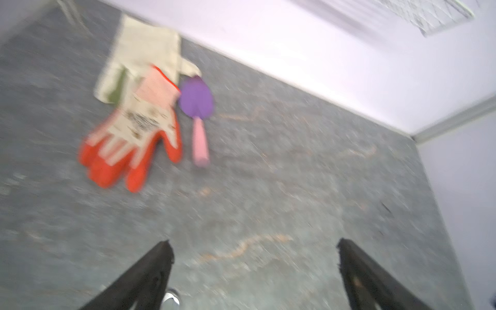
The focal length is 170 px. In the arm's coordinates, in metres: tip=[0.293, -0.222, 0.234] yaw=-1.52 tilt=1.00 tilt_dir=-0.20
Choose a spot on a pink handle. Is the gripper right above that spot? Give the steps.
Pink handle: at (200, 142)
Where the gripper would land: (198, 252)
Error right in the picture ≈ -0.021 m
Error up in the picture ≈ 0.169 m
Picture right, in the arm's axes = (cos(yaw), sin(yaw)) = (cos(-1.52), sin(-1.52)) = (0.051, -0.999)
Picture up, in the arm's axes = (-sin(yaw), cos(yaw)) = (0.999, 0.051)
Move = error right · picture right + error up · picture up = -0.021 · (0.051, -0.999) + 0.169 · (0.999, 0.051) = (0.168, 0.030) m
Goal = tip + move = (0.293, -0.222) + (0.168, 0.030) = (0.461, -0.192) m
Distance to move = √(0.168² + 0.030²) = 0.171 m
Lined up (within 0.02 m)? 0.171 ≥ 0.02, so no
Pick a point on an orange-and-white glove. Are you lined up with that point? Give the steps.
Orange-and-white glove: at (134, 134)
Where the gripper would land: (198, 252)
Error right in the picture ≈ -0.132 m
Error up in the picture ≈ 0.170 m
Picture right, in the arm's axes = (cos(yaw), sin(yaw)) = (cos(-1.52), sin(-1.52)) = (0.051, -0.999)
Picture up, in the arm's axes = (-sin(yaw), cos(yaw)) = (0.999, 0.051)
Move = error right · picture right + error up · picture up = -0.132 · (0.051, -0.999) + 0.170 · (0.999, 0.051) = (0.163, 0.141) m
Goal = tip + move = (0.293, -0.222) + (0.163, 0.141) = (0.456, -0.081) m
Distance to move = √(0.163² + 0.141²) = 0.216 m
Lined up (within 0.02 m)? 0.216 ≥ 0.02, so no
